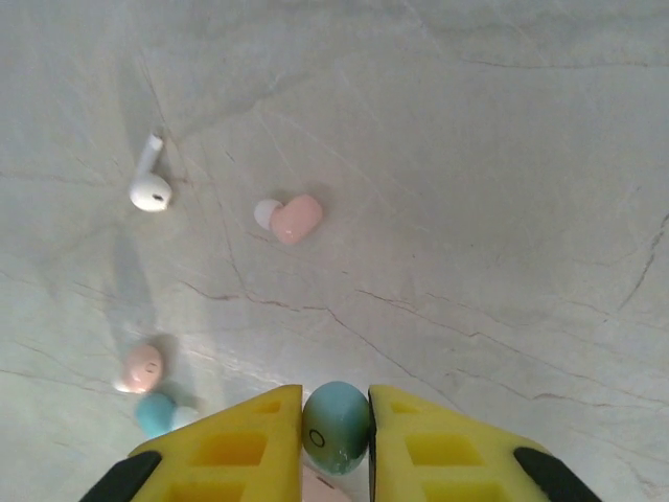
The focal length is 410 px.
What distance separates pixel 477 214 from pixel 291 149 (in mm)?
79

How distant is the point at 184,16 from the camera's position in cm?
17.0

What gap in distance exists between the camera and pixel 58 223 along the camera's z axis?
0.192 m

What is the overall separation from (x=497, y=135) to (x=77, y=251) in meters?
0.191

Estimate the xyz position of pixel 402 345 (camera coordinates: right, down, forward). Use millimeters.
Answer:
(30, 39, 170)

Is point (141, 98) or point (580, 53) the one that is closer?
point (580, 53)

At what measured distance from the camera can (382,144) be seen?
0.532ft

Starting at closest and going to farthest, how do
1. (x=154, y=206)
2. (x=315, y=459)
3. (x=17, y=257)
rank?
1. (x=315, y=459)
2. (x=154, y=206)
3. (x=17, y=257)

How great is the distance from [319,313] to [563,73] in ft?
0.427

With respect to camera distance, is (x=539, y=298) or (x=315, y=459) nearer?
(x=315, y=459)

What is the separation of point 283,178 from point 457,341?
0.097 metres

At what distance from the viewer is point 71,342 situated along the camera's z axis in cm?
19.8

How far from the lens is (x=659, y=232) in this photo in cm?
14.9

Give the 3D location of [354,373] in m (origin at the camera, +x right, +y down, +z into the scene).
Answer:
(0.011, 0.052, 0.175)

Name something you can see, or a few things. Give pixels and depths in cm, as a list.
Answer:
- counter (471,157): 15.7 cm
- teal earbud (338,427): 8.1 cm

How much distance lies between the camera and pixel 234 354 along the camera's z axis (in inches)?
7.23

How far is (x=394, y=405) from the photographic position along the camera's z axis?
0.079 m

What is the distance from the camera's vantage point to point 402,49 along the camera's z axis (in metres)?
0.157
